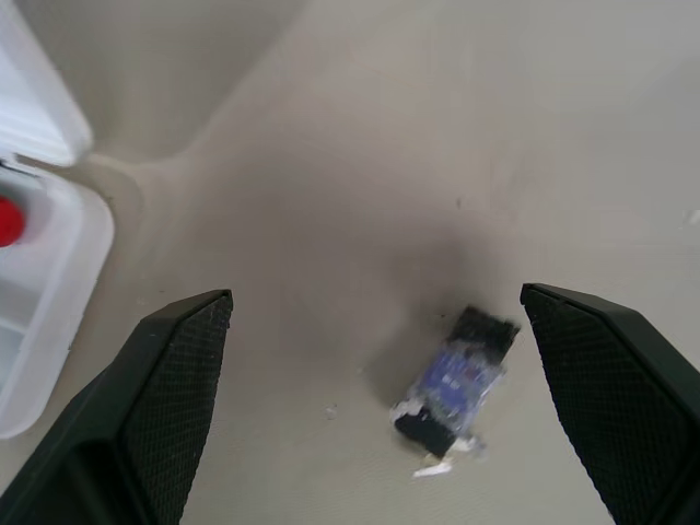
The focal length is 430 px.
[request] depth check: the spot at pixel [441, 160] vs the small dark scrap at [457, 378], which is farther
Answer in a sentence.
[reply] Of the spot at pixel [441, 160] and the small dark scrap at [457, 378], the more remote from the camera is the spot at pixel [441, 160].
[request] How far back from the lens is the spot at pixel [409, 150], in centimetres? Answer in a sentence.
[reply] The spot at pixel [409, 150] appears at a camera distance of 14 centimetres.
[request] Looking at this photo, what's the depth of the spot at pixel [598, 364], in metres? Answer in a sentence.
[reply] Along the camera's viewing axis, the spot at pixel [598, 364] is 0.07 metres out.
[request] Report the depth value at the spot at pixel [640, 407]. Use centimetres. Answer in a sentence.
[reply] Seen from the camera, the spot at pixel [640, 407] lies at a depth of 6 centimetres.
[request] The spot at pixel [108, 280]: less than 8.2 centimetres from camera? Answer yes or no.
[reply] no
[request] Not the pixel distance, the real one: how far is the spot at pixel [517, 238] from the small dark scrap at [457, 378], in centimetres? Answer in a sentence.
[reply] The estimated distance from the small dark scrap at [457, 378] to the spot at pixel [517, 238] is 5 centimetres.
